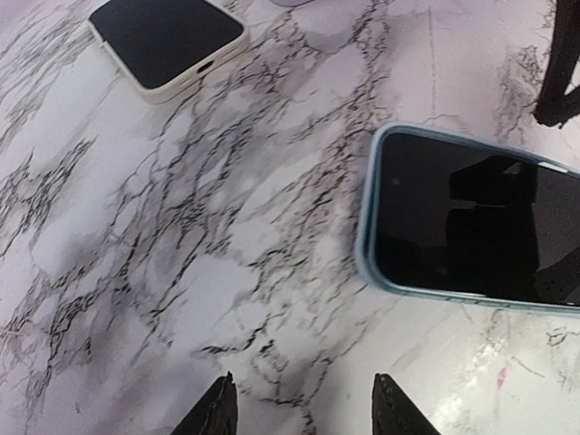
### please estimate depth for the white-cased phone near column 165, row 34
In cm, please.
About 17.3 cm from the camera.

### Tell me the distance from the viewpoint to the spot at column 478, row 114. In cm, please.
The spot at column 478, row 114 sits about 15.0 cm away.

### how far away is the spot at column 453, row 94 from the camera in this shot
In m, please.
It's about 0.156 m away.

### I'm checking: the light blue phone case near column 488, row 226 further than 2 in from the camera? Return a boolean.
True

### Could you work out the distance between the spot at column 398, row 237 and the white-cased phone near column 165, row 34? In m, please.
About 0.181 m, straight-line.

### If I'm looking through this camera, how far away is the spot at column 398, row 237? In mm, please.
Its depth is about 110 mm.

